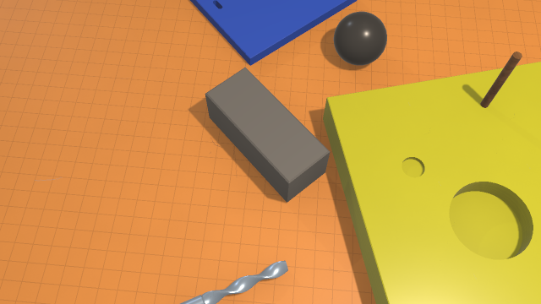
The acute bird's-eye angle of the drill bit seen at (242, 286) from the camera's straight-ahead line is 65°.
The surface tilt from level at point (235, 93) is 0°.
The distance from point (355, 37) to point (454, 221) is 14.5 cm.
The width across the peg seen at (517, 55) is 0.5 cm.
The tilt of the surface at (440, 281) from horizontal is 0°.
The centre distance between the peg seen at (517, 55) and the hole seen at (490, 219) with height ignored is 8.4 cm.
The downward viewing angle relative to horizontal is 63°.
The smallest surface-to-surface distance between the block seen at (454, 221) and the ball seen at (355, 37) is 3.2 cm.
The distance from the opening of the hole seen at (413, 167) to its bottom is 0.3 cm.
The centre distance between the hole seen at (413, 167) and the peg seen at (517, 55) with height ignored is 7.2 cm.
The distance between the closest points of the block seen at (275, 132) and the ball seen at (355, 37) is 6.9 cm.
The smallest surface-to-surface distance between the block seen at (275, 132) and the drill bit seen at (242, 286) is 4.2 cm.
